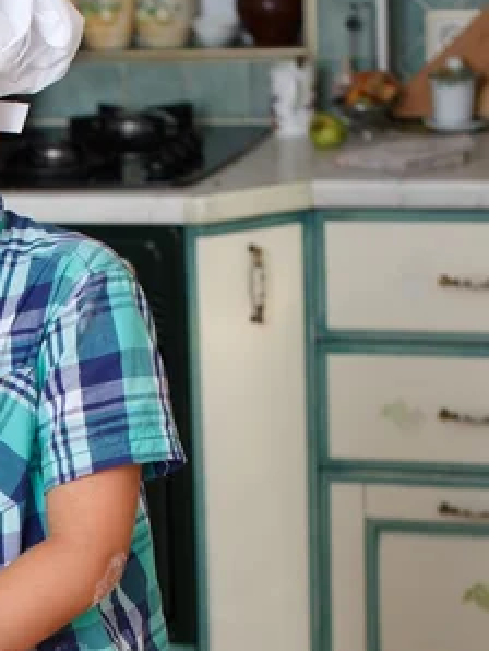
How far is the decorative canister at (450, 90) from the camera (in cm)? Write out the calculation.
Opposite edges: (452, 57), (453, 132)
Real size ≈ 11.9 cm
Size in the image = √((453 - 452)² + (132 - 57)²) = 75 px
Focal length ≈ 1940 px
Depth = focal length · real size / size in the image = 1940 · 11.9 / 75 = 307.8 cm
